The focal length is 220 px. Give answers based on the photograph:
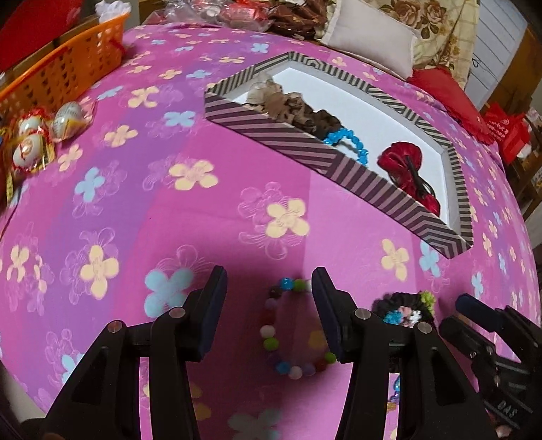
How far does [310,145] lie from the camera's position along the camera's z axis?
183 millimetres

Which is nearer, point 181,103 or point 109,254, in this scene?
point 109,254

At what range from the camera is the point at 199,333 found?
0.070m

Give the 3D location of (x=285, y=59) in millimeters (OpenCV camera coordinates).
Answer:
(25, -269, 294)

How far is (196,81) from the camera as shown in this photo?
10.26 inches

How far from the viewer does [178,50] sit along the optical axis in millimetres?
324

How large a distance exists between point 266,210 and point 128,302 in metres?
0.128

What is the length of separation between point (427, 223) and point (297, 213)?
13.2cm

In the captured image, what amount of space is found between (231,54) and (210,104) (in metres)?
0.252

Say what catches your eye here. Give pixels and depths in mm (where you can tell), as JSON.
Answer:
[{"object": "striped box", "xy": [342, 145]}, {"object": "multicoloured bead bracelet", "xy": [292, 331]}, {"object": "pink floral cloth", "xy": [130, 202], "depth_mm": 157}]

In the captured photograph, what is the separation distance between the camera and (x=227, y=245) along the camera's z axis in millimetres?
156

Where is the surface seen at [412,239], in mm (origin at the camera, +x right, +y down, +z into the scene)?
(148, 20, 192)

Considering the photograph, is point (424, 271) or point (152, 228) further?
point (424, 271)

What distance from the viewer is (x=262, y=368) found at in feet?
0.389

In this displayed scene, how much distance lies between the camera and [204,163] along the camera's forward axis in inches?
7.46

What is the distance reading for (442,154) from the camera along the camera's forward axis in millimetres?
290

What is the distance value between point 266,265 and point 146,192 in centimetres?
11.7

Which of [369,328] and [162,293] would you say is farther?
[162,293]
